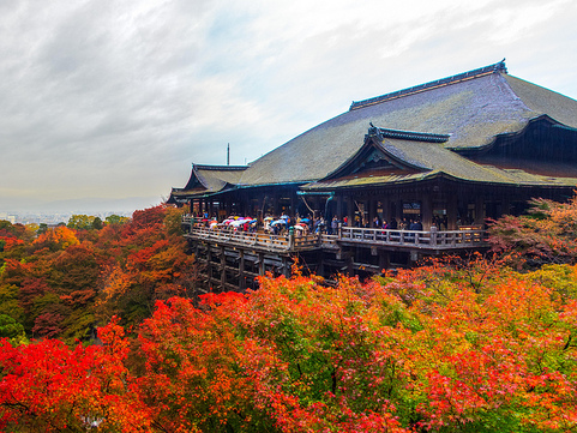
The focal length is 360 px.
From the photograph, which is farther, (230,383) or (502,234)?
(502,234)

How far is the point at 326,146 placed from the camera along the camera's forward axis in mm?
30960

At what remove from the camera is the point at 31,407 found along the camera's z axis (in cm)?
943

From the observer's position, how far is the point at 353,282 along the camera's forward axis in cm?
1239

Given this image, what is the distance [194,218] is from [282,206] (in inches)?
318

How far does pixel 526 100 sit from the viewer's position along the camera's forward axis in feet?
78.6

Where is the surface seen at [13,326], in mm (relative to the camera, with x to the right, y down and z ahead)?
(-14197, 5706, 18741)

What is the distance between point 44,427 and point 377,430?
29.6ft

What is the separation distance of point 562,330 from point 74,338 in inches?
942

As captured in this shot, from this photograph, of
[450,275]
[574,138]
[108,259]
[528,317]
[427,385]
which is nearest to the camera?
[427,385]

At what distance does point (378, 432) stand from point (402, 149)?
586 inches

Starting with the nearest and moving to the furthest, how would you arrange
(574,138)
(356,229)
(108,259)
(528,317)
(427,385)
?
(427,385), (528,317), (356,229), (574,138), (108,259)

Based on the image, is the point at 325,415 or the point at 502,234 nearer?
the point at 325,415

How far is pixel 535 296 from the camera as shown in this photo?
27.2 ft

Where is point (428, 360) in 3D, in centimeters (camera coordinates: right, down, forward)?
(259, 266, 670)

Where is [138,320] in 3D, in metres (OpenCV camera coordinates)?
(-9.63, 6.70, 23.30)

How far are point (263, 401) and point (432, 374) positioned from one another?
10.2 feet

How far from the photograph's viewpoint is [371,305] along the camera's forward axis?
9.19 meters

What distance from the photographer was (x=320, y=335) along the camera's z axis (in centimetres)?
751

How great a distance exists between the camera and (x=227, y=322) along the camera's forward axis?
11.2 m

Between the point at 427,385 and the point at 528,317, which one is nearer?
the point at 427,385

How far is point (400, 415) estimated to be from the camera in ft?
20.3

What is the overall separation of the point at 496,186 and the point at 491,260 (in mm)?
3327
